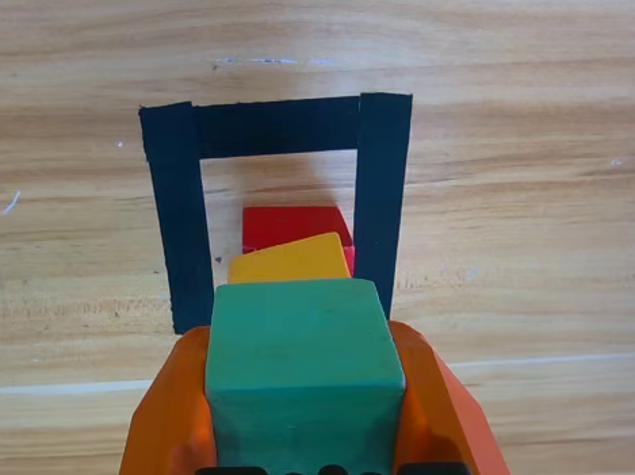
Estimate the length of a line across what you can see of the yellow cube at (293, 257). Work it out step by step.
Actual span: about 3.7 cm
Endpoints: (232, 262), (344, 254)
Span in the image = sqrt((344 - 232)^2 + (262 - 254)^2) = 112 px
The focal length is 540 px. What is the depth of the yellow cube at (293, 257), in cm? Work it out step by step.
Distance from the camera = focal length * actual span / span in the image = 540 * 3.7 / 112 = 17.8 cm
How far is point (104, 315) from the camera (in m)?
0.247
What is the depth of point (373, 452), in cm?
11.7
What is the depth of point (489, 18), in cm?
18.5
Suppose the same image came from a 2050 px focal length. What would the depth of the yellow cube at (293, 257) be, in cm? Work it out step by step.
Distance from the camera = focal length * actual span / span in the image = 2050 * 3.7 / 112 = 67.7 cm
